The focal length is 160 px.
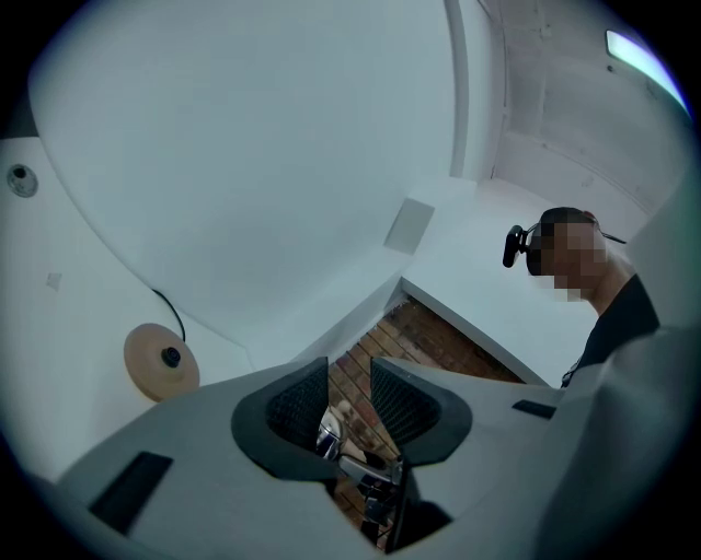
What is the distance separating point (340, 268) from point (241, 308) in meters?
0.36

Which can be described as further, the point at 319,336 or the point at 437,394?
the point at 319,336

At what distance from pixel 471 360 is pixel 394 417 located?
654mm

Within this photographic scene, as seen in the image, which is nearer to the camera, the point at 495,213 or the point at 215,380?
the point at 215,380

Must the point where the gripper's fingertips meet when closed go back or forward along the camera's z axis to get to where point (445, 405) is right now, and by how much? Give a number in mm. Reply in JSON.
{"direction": "back", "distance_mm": 59}

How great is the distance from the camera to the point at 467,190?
687 millimetres

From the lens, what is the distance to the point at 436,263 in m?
0.65

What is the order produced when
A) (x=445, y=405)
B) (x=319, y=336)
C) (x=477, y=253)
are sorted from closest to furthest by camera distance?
1. (x=445, y=405)
2. (x=319, y=336)
3. (x=477, y=253)

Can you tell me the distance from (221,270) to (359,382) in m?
0.57

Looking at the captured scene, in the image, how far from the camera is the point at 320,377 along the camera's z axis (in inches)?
3.85

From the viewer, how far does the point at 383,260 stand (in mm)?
647

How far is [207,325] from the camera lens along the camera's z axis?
37.3cm

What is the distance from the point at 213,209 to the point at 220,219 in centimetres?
2.7

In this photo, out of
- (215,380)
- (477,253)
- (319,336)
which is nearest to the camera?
(215,380)

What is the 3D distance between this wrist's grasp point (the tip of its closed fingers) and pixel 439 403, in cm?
6.4

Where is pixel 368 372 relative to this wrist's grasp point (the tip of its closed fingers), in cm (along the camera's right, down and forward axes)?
(6.4, 30.6, 45.1)

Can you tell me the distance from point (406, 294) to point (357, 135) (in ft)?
2.12

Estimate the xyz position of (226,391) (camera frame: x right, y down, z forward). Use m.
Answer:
(-0.057, 0.054, 0.057)

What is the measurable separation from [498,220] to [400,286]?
0.78m

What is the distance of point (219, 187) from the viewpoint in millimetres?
253

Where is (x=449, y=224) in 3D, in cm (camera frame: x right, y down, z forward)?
(49.6, -25.7, 72.2)

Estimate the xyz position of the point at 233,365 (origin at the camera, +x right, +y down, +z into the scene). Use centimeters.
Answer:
(-32.7, 25.5, 37.8)

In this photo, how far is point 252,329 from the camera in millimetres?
490

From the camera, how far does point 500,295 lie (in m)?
0.49

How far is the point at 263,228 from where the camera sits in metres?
0.36

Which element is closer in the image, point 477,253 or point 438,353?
point 438,353

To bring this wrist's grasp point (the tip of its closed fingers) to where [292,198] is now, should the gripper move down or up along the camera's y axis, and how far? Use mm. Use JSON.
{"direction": "up", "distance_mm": 244}
